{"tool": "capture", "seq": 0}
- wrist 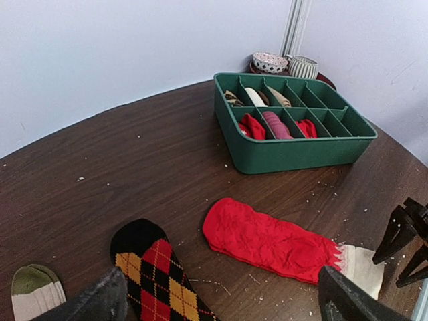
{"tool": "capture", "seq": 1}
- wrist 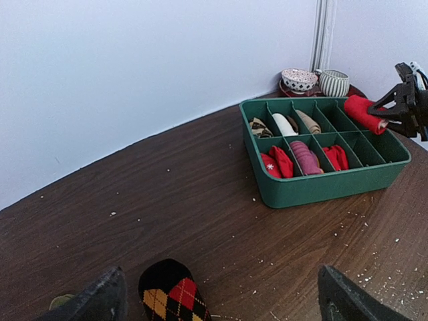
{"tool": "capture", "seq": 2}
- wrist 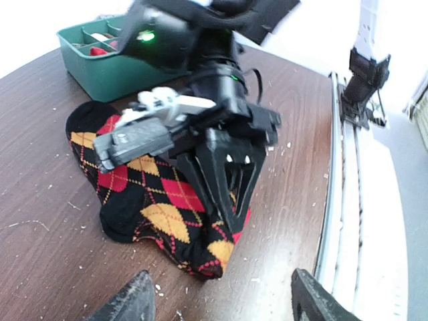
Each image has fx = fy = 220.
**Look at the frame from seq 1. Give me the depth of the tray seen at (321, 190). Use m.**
0.333

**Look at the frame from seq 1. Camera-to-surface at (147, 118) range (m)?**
0.514

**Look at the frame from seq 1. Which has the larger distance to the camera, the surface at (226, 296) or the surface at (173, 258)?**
surface at (173, 258)

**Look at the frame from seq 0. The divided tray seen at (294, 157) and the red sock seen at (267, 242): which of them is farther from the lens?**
divided tray

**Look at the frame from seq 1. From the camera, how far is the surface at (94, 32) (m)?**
0.331

